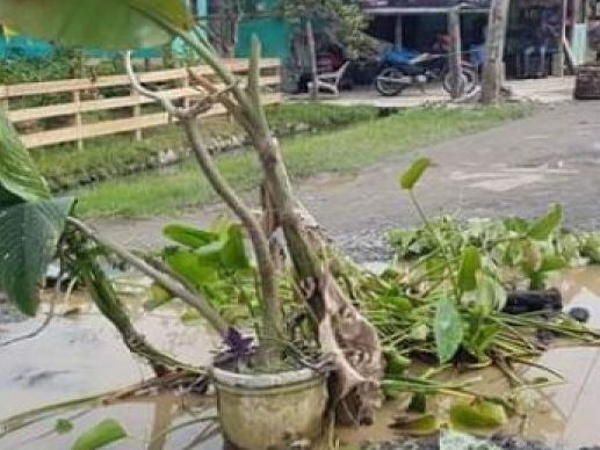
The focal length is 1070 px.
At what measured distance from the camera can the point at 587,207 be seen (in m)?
9.07

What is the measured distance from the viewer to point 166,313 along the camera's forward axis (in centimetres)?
656

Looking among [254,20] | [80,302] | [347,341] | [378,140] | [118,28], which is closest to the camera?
[118,28]

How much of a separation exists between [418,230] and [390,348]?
2.66 m

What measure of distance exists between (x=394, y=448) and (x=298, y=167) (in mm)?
7714

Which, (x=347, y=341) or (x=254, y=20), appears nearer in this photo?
(x=347, y=341)

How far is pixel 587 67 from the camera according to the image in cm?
1860

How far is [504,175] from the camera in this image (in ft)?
36.1

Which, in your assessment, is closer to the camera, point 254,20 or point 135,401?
point 135,401

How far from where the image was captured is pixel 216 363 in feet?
14.1

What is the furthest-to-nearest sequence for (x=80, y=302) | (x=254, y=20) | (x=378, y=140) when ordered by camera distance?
1. (x=254, y=20)
2. (x=378, y=140)
3. (x=80, y=302)

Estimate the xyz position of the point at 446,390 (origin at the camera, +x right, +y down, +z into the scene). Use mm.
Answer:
(618, 700, 4532)

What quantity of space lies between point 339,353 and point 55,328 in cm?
248

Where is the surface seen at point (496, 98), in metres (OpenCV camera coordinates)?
(3.25, -2.10, 18.05)

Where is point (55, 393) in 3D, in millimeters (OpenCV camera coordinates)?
(-1169, 806, 5062)

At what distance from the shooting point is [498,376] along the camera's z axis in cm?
507

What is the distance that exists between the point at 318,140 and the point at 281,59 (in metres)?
7.81

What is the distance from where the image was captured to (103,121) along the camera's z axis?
1372 centimetres

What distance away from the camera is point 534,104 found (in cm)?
1782

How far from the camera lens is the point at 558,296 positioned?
585 centimetres

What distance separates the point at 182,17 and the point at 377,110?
14.9m

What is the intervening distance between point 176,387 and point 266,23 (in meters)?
17.8

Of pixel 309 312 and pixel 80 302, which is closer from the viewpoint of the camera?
pixel 309 312
